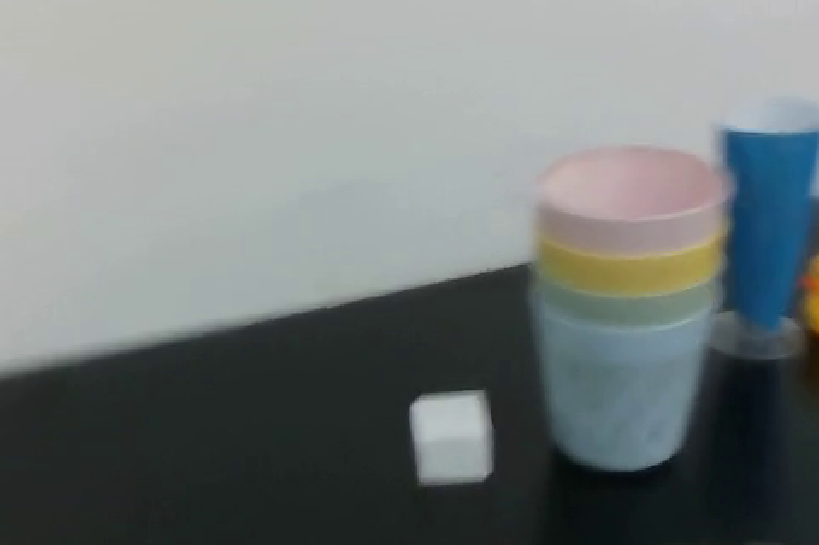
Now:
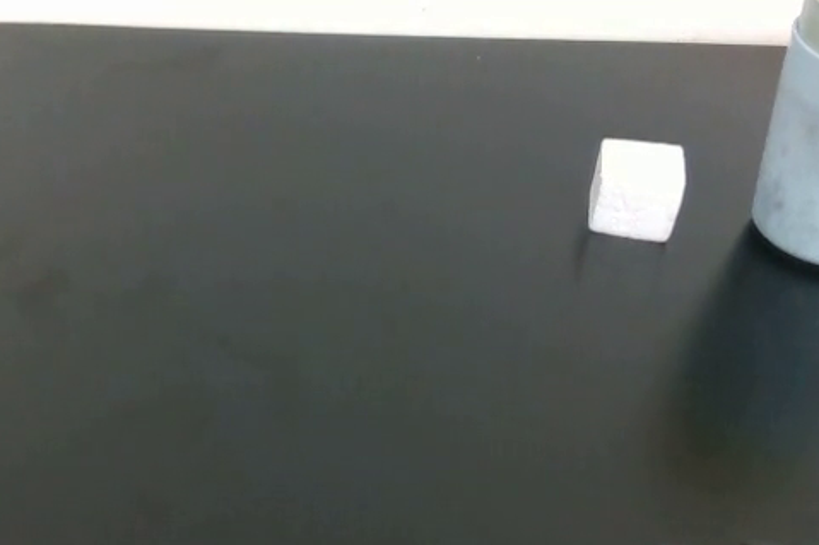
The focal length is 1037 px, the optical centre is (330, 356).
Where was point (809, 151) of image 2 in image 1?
[578, 388]
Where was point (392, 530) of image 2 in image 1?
out of view
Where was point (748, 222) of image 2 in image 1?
[551, 447]
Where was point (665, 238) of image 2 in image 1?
[486, 478]
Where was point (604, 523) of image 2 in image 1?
out of view
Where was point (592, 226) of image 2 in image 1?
[422, 481]
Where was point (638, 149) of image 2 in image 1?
[442, 408]
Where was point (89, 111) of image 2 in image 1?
out of view
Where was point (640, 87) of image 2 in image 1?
[442, 330]
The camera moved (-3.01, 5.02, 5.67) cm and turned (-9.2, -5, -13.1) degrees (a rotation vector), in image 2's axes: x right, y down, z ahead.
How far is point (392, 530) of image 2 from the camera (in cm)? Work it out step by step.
Same point in image 1: out of view, so can't triangulate
Estimated depth ~ 31.8 cm
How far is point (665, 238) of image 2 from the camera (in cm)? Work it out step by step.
Same point in image 1: (486, 478)
Lens distortion: small
Corrected for the turn = (486, 478) rotated by (9.2, 5, 13.1) degrees = (564, 356)
Parallax in y = 356 - 238 = 118 px
Pixels from centre = 356 - 356 = 0 px
Depth = (focal length * move down - pixels from centre * move ahead) / parallax = (1037 * 5.02 - 0 * 5.67) / 118 = (5205.74 - 0) / 118 = 5205.74 / 118 = 44.1 cm
